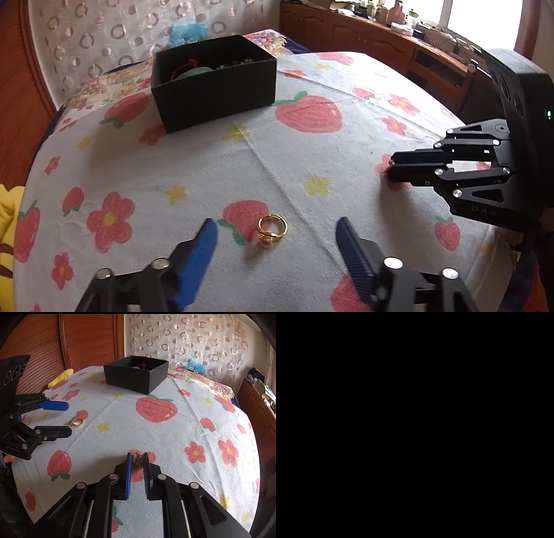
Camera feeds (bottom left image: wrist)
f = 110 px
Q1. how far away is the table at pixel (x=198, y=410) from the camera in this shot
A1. The picture puts the table at pixel (x=198, y=410) at a depth of 7.6 inches.

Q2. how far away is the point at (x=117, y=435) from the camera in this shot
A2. The picture puts the point at (x=117, y=435) at a depth of 6.0 inches.

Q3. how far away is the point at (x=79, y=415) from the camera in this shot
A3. The picture puts the point at (x=79, y=415) at a depth of 7.1 inches.

